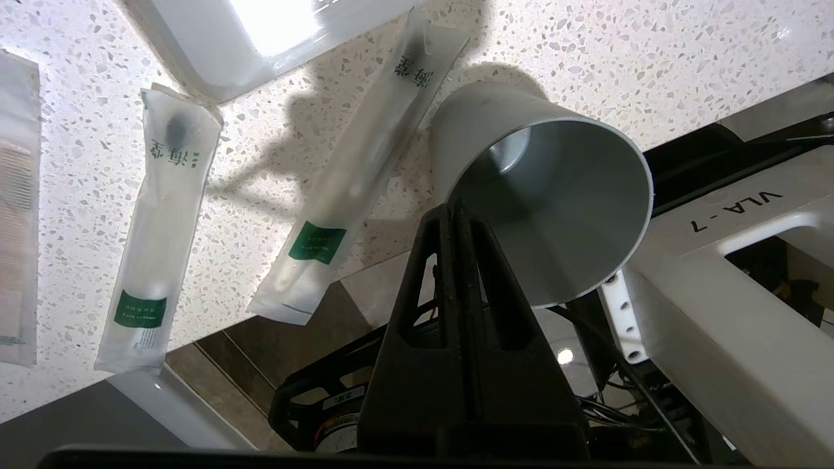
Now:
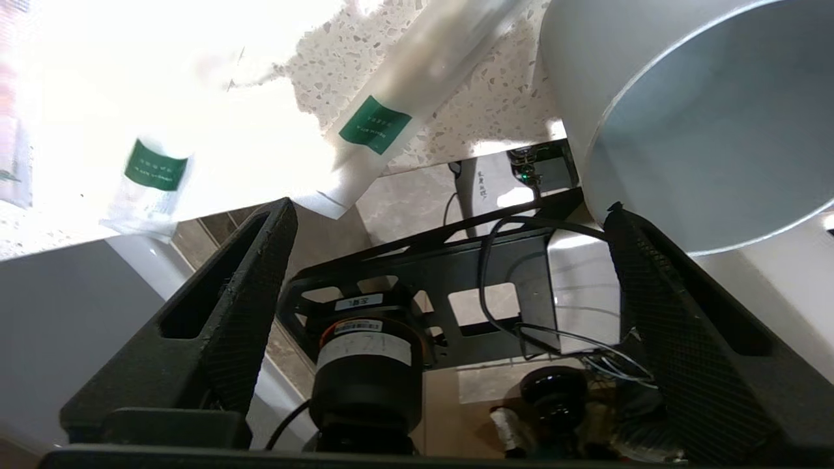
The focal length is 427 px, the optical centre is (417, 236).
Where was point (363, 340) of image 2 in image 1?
[350, 434]
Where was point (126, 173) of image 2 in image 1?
[115, 320]
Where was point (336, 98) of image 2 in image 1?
[282, 226]
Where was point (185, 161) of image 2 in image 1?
[164, 300]
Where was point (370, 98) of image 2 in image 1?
[307, 223]
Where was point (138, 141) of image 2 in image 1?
[123, 291]
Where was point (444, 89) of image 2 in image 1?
[366, 204]
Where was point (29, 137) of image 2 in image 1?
[32, 304]
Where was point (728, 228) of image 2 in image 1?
[579, 281]
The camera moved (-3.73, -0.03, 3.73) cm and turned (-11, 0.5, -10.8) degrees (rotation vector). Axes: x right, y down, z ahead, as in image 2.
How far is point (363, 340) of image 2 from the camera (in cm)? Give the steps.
In image 1: (350, 434)
Lens distortion: small
Without the rotation = (350, 434) rotated by (11, -0.5, 10.8) degrees = (324, 327)
Shift in x = 324 - 363 = -39 px
Pixels from centre = 324 - 417 = -93 px
Depth = (focal length × move right - pixels from centre × move ahead) / shift = (427 × (-3.73) - (-93) × 3.73) / (-39) = (-1592.71 - (-346.89)) / (-39) = -1245.82 / (-39) = 31.9 cm
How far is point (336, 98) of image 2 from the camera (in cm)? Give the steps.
In image 1: (282, 226)
Lens distortion: small
Without the rotation = (282, 226) rotated by (11, -0.5, 10.8) degrees = (286, 116)
Shift in x = 286 - 336 = -50 px
Pixels from centre = 286 - 417 = -131 px
Depth = (focal length × move right - pixels from centre × move ahead) / shift = (427 × (-3.73) - (-131) × 3.73) / (-50) = (-1592.71 - (-488.63)) / (-50) = -1104.08 / (-50) = 22.1 cm
